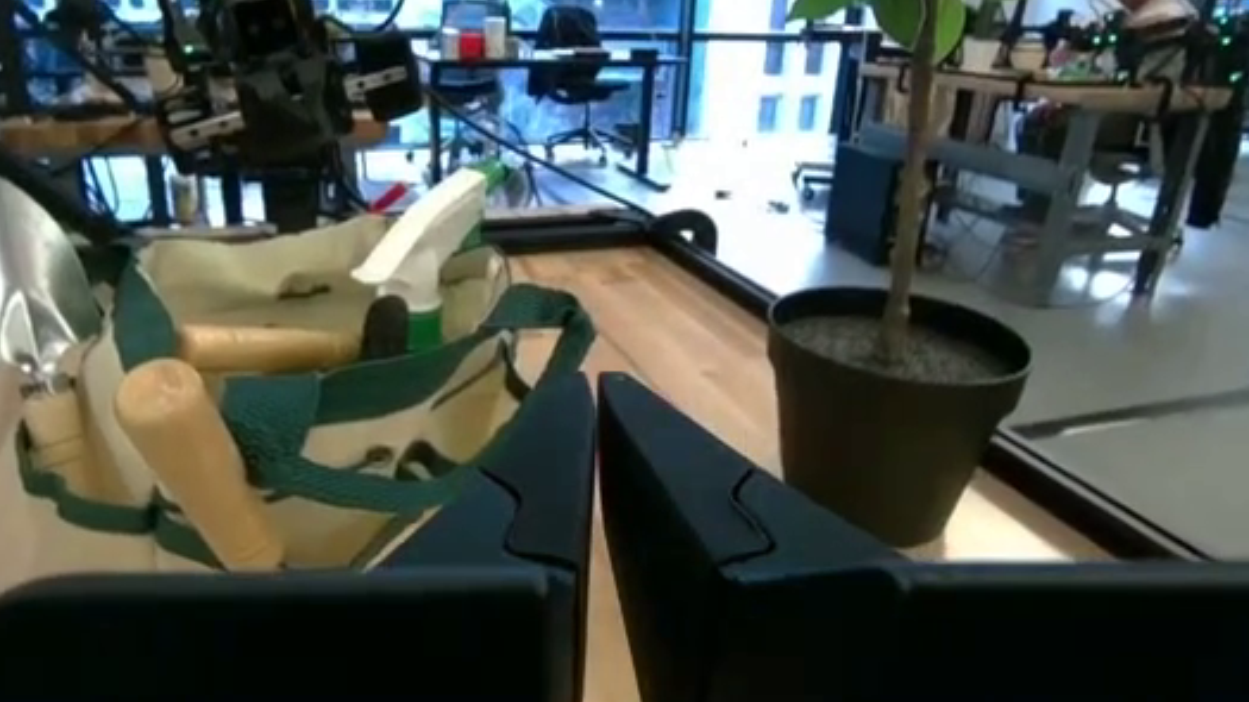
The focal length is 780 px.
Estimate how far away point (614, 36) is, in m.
4.701
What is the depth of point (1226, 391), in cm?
238.7
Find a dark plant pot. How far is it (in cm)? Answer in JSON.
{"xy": [883, 436], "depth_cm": 34.2}
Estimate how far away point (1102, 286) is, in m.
3.230
